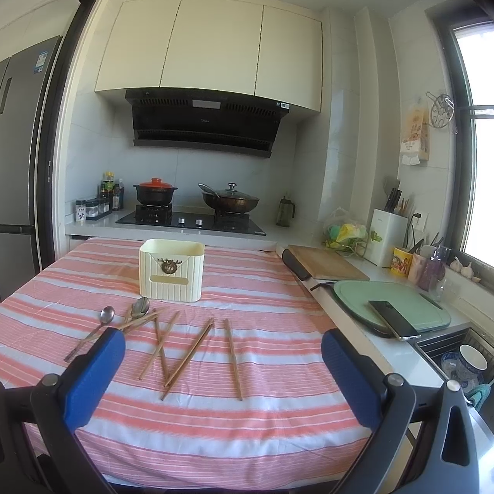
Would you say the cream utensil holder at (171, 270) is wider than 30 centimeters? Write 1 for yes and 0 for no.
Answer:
0
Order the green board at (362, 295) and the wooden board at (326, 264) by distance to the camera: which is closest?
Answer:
The green board.
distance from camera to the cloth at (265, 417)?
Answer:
~28.9 centimeters.
